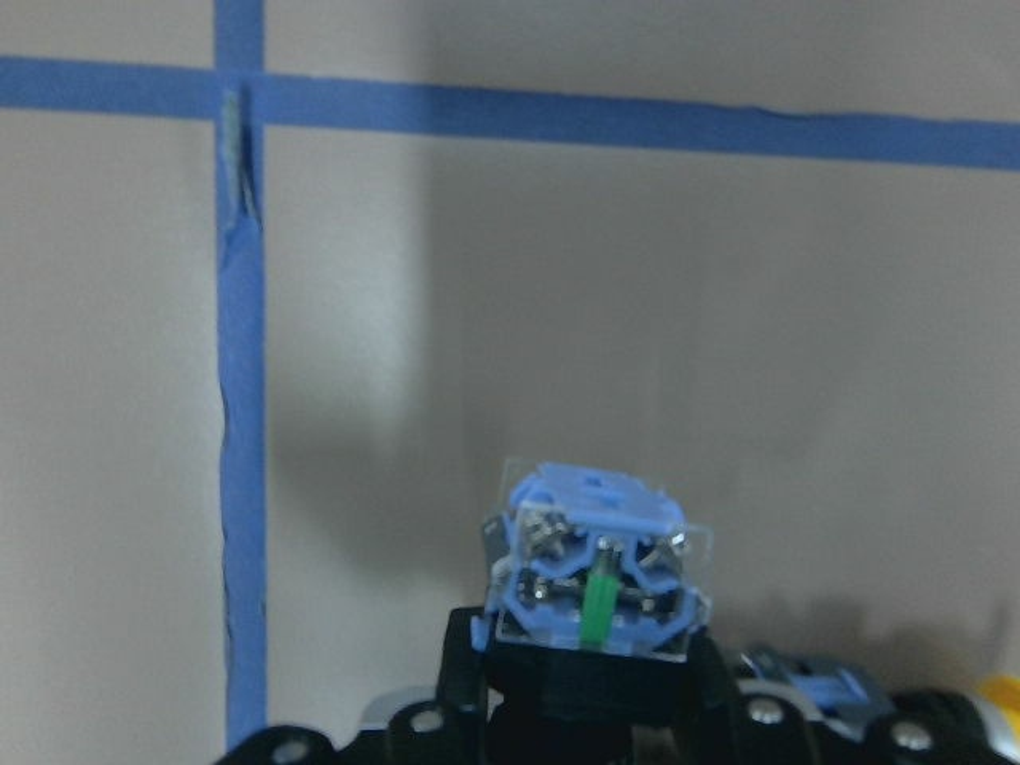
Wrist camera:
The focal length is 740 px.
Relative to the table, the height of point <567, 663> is 51 millimetres.
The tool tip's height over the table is 19 millimetres.
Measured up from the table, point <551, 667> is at 51 millimetres.
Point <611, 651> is 52 millimetres above the table.
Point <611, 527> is 46 millimetres above the table.
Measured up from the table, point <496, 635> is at 48 millimetres.
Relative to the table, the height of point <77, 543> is 0 millimetres.
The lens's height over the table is 164 millimetres.
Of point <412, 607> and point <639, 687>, point <639, 687> is higher.
